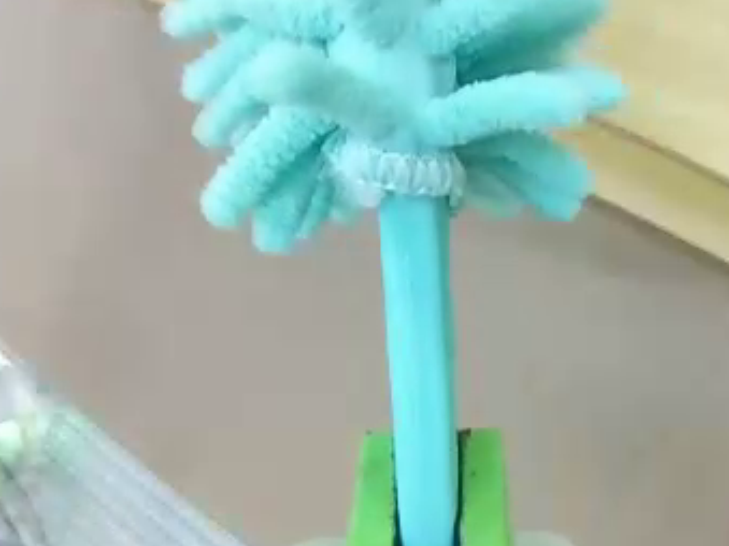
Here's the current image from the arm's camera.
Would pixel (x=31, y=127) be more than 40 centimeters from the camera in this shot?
Yes
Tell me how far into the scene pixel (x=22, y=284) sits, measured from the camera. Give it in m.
0.849 meters
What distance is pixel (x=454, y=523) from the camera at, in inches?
5.0 inches
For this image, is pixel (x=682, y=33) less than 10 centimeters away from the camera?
No
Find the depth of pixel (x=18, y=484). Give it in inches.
39.0 inches
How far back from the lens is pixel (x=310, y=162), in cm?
12.4 centimeters
